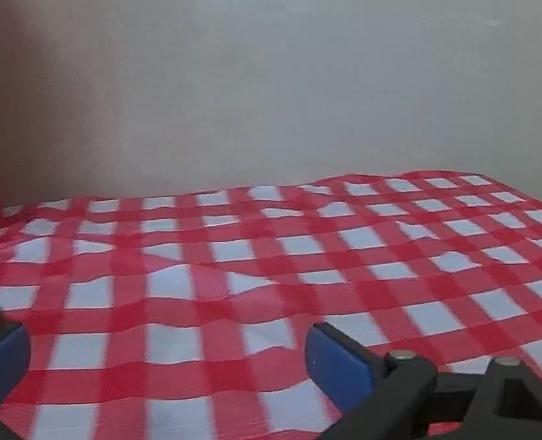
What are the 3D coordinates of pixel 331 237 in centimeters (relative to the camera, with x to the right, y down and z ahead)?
(5.3, 1.5, 42.1)

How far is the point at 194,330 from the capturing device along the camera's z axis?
285 mm

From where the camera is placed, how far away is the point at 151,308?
0.304m

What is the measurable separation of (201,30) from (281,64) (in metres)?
0.097

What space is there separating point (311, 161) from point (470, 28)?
286mm

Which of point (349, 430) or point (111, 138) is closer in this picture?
point (349, 430)

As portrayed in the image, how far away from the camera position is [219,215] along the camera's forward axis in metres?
0.462

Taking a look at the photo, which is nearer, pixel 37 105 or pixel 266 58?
pixel 37 105

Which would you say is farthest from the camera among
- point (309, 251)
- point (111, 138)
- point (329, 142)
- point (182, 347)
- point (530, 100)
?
point (530, 100)

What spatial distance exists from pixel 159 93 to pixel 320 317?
32.1 cm

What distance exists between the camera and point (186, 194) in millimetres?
518

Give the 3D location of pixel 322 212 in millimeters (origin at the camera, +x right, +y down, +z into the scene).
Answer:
(50, -7, 469)

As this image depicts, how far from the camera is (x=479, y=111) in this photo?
2.003 feet

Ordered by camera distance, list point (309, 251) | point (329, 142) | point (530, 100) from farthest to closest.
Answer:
1. point (530, 100)
2. point (329, 142)
3. point (309, 251)

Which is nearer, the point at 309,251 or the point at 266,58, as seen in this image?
the point at 309,251

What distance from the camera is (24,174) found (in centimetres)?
49.5

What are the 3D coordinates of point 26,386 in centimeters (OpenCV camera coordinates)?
(-12.8, 9.2, 22.7)

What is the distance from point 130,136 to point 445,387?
479 millimetres

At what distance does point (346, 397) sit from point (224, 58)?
18.04 inches

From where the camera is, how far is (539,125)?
0.645 m

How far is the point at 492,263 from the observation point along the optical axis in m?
0.375

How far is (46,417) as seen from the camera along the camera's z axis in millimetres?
207

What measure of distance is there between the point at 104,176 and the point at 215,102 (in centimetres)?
15.0
